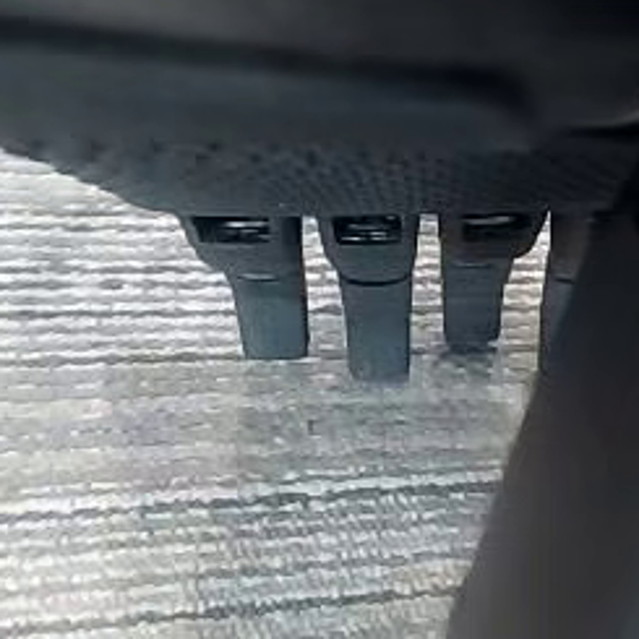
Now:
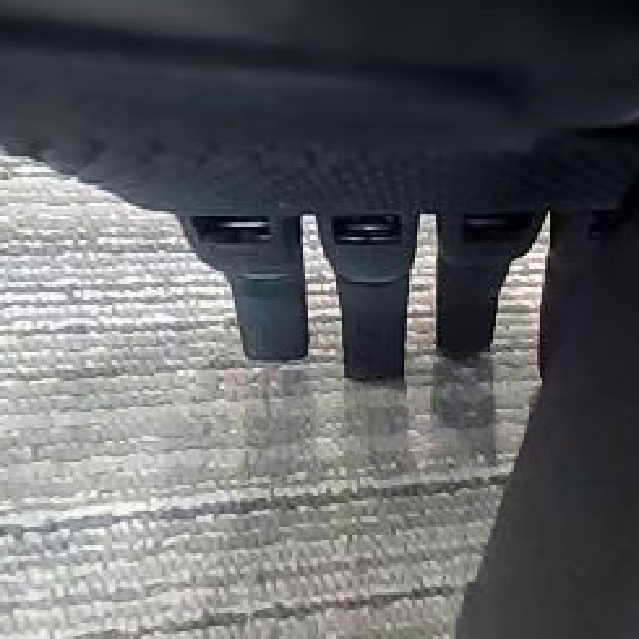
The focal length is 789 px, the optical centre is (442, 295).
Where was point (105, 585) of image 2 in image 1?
[384, 552]
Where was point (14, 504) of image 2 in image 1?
[300, 475]
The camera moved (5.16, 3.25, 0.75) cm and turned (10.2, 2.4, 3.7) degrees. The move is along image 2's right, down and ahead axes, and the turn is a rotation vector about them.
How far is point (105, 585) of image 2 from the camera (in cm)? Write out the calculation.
In image 1: (384, 552)
Lens distortion: small
With the camera's turn undone = (384, 552) rotated by (-10.2, -2.4, -3.7) degrees = (368, 725)
Disparity in x = 368 − 105 = 263 px
Pixels from centre = 368 − 442 = -74 px
Depth = (focal length × move right − pixels from centre × move ahead) ÷ disparity = (789 × 5.16 − (-74) × 0.75) ÷ 263 = (4071.24 − (-55.5)) ÷ 263 = 4126.74 ÷ 263 = 15.7 cm
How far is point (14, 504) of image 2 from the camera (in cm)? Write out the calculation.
In image 1: (300, 475)
Lens distortion: small
With the camera's turn undone = (300, 475) rotated by (-10.2, -2.4, -3.7) degrees = (273, 644)
Disparity in x = 273 − 14 = 259 px
Pixels from centre = 273 − 442 = -169 px
Depth = (focal length × move right − pixels from centre × move ahead) ÷ disparity = (789 × 5.16 − (-169) × 0.75) ÷ 259 = (4071.24 − (-126.75)) ÷ 259 = 4197.99 ÷ 259 = 16.2 cm
